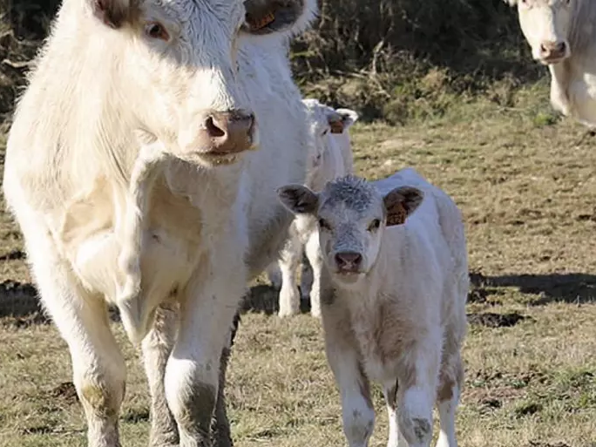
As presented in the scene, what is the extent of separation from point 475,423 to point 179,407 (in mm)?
3106

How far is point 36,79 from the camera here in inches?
471

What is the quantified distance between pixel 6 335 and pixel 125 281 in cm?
981

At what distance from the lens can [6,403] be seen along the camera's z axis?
16229 millimetres

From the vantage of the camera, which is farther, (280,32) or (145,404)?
(145,404)

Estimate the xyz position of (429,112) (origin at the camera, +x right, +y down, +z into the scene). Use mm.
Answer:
(1777, -1500, 39256)

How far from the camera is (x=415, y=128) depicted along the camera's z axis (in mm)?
38318

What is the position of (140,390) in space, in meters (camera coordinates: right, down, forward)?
(-0.93, 0.99, 17.08)

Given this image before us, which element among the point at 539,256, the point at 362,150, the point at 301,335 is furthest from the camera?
the point at 362,150

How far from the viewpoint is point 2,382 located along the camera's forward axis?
17.4 metres

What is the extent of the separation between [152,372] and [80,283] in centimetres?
186

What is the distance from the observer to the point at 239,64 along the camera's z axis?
12874 millimetres

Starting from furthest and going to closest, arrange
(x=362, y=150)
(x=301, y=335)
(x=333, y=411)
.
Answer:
(x=362, y=150)
(x=301, y=335)
(x=333, y=411)

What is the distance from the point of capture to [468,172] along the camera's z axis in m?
34.1

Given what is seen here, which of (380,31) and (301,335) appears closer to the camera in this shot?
(301,335)

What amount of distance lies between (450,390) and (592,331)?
593 centimetres

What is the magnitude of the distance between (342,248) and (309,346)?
726cm

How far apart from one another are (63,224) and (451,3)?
31.7m

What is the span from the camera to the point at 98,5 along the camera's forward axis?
10.0m

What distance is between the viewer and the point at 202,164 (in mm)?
9757

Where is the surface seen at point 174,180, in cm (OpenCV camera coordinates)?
(-47, -16, 1098)

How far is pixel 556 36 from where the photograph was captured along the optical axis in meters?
24.5
